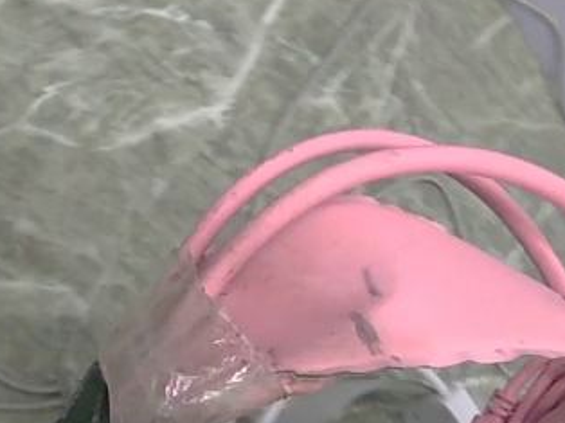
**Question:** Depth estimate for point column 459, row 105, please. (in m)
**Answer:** 0.536 m.

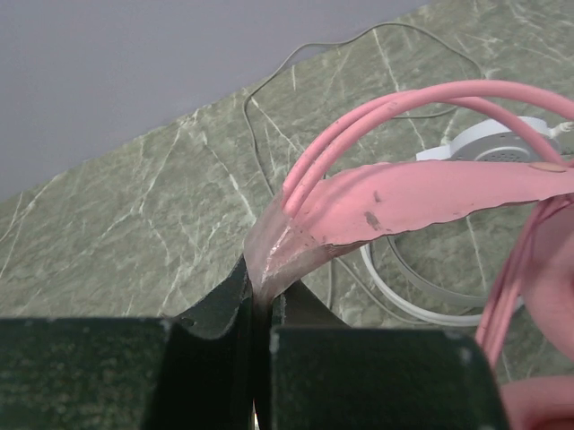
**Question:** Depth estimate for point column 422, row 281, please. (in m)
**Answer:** 0.350 m.

